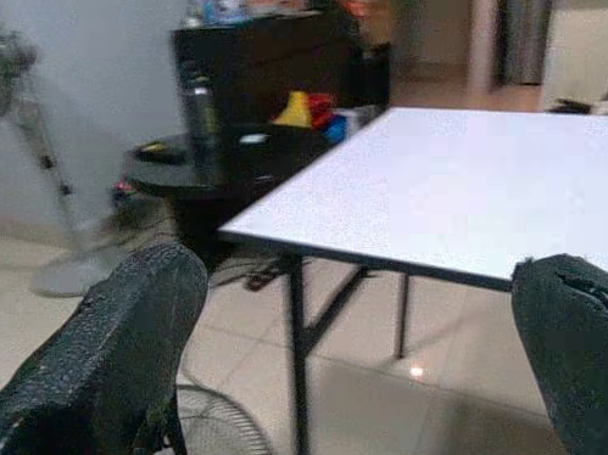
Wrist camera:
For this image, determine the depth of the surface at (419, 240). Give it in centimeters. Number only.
53.9
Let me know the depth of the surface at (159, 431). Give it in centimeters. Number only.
7.4
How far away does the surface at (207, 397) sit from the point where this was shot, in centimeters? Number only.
72.8
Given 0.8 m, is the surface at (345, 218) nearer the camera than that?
Yes
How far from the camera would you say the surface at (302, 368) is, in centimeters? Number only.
67.2
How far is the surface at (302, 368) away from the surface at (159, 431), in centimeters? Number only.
61.9
